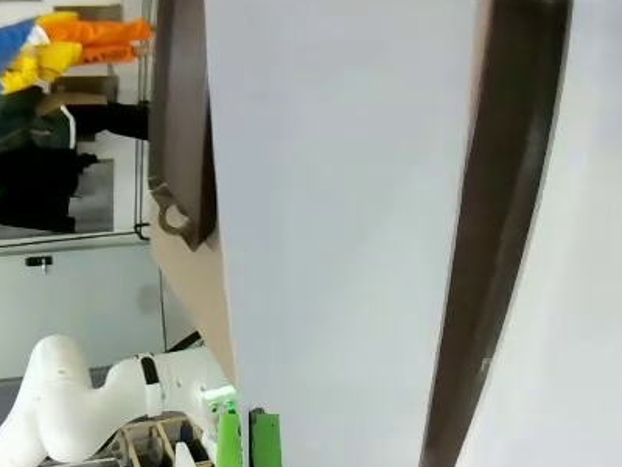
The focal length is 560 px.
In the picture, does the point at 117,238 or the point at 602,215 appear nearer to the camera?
the point at 602,215

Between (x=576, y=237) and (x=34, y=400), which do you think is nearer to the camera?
(x=576, y=237)

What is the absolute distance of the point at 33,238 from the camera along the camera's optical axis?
4.20m

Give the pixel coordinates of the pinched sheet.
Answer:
(345, 189)

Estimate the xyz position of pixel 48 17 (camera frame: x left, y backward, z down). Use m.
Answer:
(1.650, -3.185, -1.437)

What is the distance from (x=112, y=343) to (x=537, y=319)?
16.369ft

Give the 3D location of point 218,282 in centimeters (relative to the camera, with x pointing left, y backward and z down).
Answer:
(12.2, -73.3, 6.4)

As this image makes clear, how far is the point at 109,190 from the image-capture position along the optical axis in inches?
175.87

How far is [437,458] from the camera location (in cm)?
34.3

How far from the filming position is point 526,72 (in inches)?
10.40

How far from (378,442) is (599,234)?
0.14 m

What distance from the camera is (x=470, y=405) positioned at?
0.32 meters

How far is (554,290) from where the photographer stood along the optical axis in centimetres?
26.4

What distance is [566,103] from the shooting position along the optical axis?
0.25m

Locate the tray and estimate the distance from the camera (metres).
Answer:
[509, 172], 0.282 metres

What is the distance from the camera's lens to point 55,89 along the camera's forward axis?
3.41m

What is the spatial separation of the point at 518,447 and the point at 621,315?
10.0 cm

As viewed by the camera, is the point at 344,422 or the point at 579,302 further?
the point at 579,302

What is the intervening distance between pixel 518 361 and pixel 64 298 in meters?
4.75
